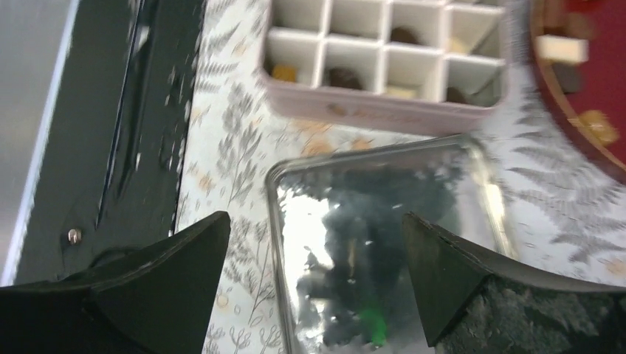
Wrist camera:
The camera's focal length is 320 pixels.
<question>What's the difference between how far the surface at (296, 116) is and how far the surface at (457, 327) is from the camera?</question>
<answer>~18.4 cm</answer>
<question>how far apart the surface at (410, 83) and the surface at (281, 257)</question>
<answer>~17.8 cm</answer>
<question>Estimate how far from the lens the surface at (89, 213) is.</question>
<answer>~25.7 cm</answer>
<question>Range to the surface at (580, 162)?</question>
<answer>~26.9 cm</answer>
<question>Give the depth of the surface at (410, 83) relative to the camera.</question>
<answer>~26.9 cm</answer>
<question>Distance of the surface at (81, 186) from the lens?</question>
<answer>~26.2 cm</answer>
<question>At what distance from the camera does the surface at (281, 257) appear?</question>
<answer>~25.2 cm</answer>
